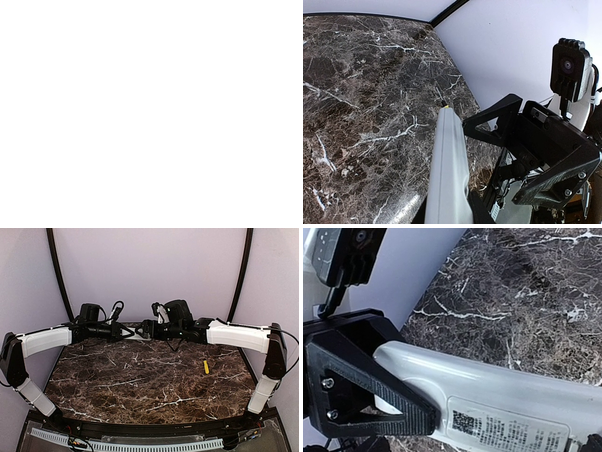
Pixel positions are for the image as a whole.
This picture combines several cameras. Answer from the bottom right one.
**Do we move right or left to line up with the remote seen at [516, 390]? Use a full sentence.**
For alignment with the remote seen at [516, 390], the direction of travel is right.

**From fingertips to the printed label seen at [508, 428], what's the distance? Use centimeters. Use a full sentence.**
The gap between the jaw tips and the printed label seen at [508, 428] is about 1.6 cm.

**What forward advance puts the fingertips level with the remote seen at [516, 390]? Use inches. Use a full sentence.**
The approach-axis offset between the TCP and the remote seen at [516, 390] is 0.9 in.

